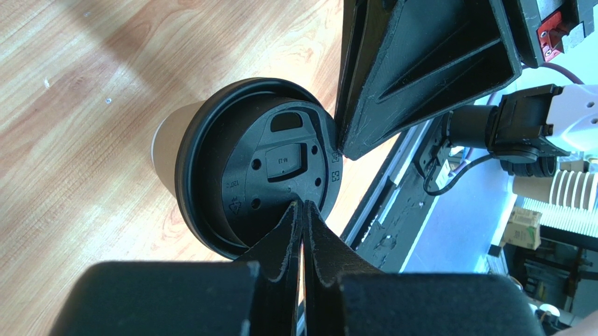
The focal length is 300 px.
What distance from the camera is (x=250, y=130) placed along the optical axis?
115mm

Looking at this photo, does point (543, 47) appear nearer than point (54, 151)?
Yes

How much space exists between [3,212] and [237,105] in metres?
0.134

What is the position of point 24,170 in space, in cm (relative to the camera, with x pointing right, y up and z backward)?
(-14.2, 0.0, -15.3)

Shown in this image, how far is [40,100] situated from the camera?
153mm

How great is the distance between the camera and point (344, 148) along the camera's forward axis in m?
0.148

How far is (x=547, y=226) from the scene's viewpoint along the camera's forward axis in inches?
154.02

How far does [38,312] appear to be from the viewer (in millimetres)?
167

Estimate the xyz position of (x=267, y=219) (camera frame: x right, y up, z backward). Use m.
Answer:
(-0.015, -0.021, -0.131)

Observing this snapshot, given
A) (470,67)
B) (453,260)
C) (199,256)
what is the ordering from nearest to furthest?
(470,67), (199,256), (453,260)

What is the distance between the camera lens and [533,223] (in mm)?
3524

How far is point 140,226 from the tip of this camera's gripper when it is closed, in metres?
0.116

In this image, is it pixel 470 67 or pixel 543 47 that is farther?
pixel 470 67

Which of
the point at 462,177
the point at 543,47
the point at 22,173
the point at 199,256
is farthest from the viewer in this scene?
the point at 462,177

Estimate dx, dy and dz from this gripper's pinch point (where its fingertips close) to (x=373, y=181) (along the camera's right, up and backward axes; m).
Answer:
(0.086, 0.006, -0.222)

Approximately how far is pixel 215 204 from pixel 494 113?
0.421 m

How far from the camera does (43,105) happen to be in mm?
154

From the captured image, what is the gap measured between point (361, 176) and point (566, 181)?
631 mm

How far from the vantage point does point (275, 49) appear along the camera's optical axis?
9.56 inches

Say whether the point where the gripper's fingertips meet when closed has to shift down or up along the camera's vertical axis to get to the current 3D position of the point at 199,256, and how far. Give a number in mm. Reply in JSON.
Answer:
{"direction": "down", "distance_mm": 46}

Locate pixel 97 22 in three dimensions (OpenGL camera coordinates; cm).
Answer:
(-11.2, 8.1, -16.3)

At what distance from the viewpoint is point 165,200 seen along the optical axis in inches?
8.04

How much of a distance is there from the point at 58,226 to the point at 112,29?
0.114 m

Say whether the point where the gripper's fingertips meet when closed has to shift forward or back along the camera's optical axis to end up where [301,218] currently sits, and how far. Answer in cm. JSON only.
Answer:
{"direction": "back", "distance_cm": 3.0}

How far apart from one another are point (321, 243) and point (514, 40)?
0.100 meters

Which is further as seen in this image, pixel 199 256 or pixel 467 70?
pixel 199 256
